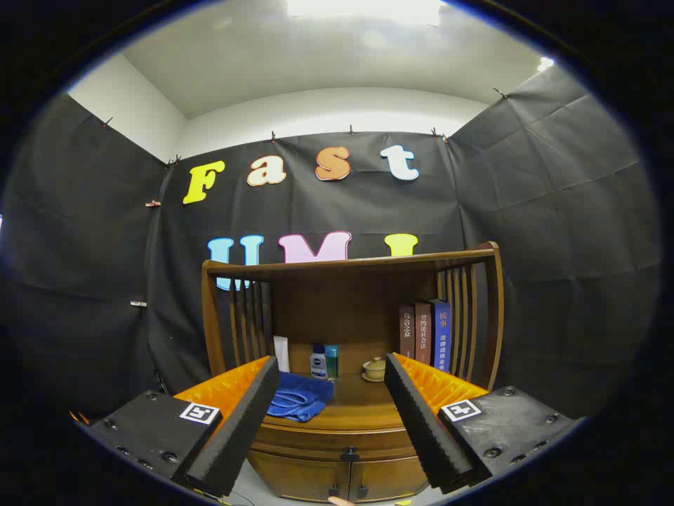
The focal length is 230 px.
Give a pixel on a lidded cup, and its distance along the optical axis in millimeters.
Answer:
(374, 368), 563 millimeters

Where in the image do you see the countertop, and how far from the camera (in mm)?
(361, 407), 413 mm

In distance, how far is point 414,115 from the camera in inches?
64.11

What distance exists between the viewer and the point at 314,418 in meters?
0.368

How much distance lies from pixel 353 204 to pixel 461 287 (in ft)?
2.558

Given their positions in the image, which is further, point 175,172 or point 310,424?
point 175,172

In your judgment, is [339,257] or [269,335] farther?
[339,257]

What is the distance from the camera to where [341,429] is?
1.059 ft

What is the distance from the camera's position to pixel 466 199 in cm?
116.0

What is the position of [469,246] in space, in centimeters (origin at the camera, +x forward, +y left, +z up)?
(110.5, -72.0, 4.9)

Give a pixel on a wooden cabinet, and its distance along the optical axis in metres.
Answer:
(340,429), 0.323 metres

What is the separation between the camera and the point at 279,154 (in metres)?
1.283

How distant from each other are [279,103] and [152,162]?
1412mm

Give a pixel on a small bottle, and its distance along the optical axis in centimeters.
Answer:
(318, 362), 62.7 centimeters

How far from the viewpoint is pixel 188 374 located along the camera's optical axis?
97.8 cm

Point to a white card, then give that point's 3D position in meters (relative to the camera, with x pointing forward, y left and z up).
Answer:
[281, 353], at (0.618, 0.165, -0.345)

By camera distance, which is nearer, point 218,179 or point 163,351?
point 163,351

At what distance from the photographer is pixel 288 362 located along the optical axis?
623 millimetres

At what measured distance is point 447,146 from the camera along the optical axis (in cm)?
132.5

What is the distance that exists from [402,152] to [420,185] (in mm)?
305

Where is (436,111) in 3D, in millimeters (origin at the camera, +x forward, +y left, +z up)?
(1656, -967, 1582)

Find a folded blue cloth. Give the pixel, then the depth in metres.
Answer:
[300,397], 0.397 metres

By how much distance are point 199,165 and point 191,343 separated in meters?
1.312
